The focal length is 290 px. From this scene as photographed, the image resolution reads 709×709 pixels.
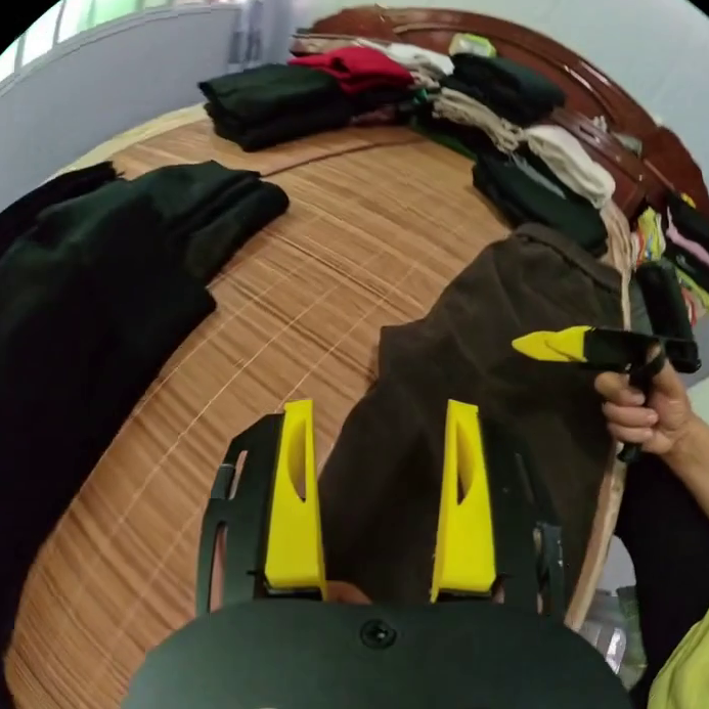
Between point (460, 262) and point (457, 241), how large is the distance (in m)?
0.073

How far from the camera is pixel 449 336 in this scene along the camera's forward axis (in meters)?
0.364

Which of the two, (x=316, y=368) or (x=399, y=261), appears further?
(x=399, y=261)

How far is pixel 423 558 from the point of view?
0.224 m

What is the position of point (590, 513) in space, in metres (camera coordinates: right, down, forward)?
(0.322, 0.201, 0.266)

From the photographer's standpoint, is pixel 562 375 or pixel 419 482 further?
pixel 562 375

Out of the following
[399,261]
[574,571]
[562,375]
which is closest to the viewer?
[574,571]

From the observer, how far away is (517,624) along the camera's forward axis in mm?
34

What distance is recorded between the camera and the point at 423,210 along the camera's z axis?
0.623 m

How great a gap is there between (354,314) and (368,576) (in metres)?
0.329

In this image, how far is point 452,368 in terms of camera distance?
341 millimetres

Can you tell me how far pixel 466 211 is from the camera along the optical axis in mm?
667

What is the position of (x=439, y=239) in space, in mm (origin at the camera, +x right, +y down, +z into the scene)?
(169, -241, 563)

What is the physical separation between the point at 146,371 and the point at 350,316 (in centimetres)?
28.0

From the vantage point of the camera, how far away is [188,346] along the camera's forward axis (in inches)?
13.75

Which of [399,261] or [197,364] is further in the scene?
[399,261]

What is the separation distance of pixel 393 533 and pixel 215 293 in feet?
1.295

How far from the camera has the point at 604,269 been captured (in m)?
0.453

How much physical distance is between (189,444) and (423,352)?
292mm

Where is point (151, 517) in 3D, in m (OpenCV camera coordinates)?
(-0.224, 0.161, 0.233)

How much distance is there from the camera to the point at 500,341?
14.91 inches

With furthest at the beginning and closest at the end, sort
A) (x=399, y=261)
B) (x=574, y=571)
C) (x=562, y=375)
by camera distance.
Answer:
1. (x=399, y=261)
2. (x=562, y=375)
3. (x=574, y=571)

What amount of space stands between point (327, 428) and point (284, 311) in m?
0.179
